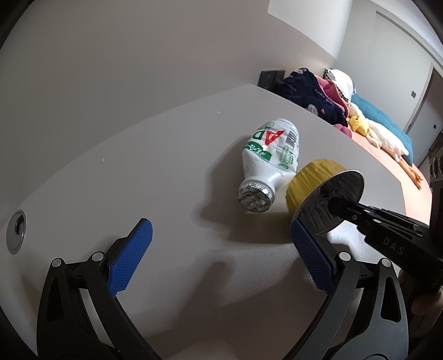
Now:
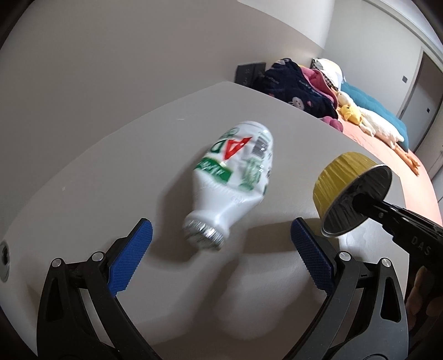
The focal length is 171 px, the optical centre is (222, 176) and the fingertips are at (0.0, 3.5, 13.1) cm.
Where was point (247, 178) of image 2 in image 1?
[283, 160]
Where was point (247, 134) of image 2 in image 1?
[280, 128]
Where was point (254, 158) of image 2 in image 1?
[287, 146]
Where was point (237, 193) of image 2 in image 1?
[278, 169]
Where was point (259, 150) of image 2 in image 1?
[290, 141]
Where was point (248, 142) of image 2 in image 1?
[282, 134]
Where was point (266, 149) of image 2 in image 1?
[295, 141]
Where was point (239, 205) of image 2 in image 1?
[283, 176]
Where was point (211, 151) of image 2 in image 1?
[254, 138]
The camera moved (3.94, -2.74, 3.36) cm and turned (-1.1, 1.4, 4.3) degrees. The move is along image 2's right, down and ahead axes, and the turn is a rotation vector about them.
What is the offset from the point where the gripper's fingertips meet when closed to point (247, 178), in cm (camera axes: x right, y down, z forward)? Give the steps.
Match in image 1: (283, 160)
Lens distortion: too large to triangulate
Estimated depth: about 14.3 cm
Right of the camera = (x - centre x) * depth / focal length = (247 - 222) * 14.3 / 171 = 2.1 cm
Down from the camera = (y - centre y) * depth / focal length = (178 - 176) * 14.3 / 171 = 0.2 cm
Offset = (right, down, depth) - fingertips = (2.1, 0.2, 14.3) - (0.0, 3.5, 13.1) = (2.1, -3.3, 1.2) cm
Would the fingertips close on that exact spot? no
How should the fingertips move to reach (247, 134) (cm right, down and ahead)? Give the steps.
Match in image 1: (280, 128)
Lens distortion: too large to triangulate
Estimated depth: about 17.0 cm
Right of the camera: about 2.6 cm
Down from the camera: about -4.3 cm
Offset = (right, down, depth) - fingertips = (2.6, -4.3, 17.0) - (0.0, 3.5, 13.1) = (2.6, -7.8, 3.9) cm
Would the fingertips close on that exact spot? no
